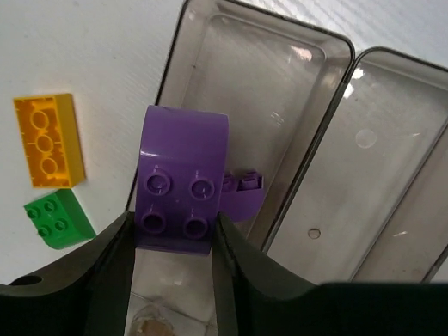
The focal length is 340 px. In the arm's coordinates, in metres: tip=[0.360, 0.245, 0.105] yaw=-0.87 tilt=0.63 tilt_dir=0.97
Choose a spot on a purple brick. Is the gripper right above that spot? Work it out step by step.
Purple brick: pixel (181, 177)
Where the gripper would land: (175, 218)
Offset right in the image ≈ 0.005 m
Offset up in the image ≈ 0.021 m
Image right, in the arm's axes = (cos(yaw), sin(yaw)) = (cos(-0.87), sin(-0.87)) = (0.645, -0.764)
Image up, in the arm's axes = (-sin(yaw), cos(yaw)) = (0.764, 0.645)
Move = offset right × image right + offset up × image up = 0.005 × (0.645, -0.764) + 0.021 × (0.764, 0.645) = (0.019, 0.010) m
New position = tip + move = (0.360, 0.245) + (0.019, 0.010) = (0.379, 0.255) m
Length of the move = √(0.019² + 0.010²) = 0.021 m
Lined up (within 0.02 m)? 0.021 ≥ 0.02, so no
